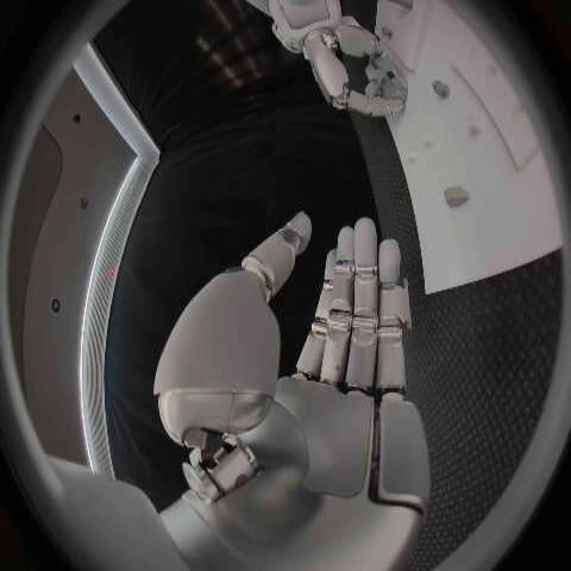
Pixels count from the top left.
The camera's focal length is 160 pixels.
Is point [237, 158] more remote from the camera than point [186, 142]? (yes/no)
No
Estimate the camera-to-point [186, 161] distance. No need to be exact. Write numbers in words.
One hundred nine centimetres
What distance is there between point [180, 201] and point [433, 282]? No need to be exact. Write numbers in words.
One hundred thirty-two centimetres
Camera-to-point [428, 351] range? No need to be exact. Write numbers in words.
Sixteen centimetres
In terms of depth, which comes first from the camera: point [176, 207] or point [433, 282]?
Point [433, 282]
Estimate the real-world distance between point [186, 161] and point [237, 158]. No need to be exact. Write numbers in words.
Fifty-eight centimetres
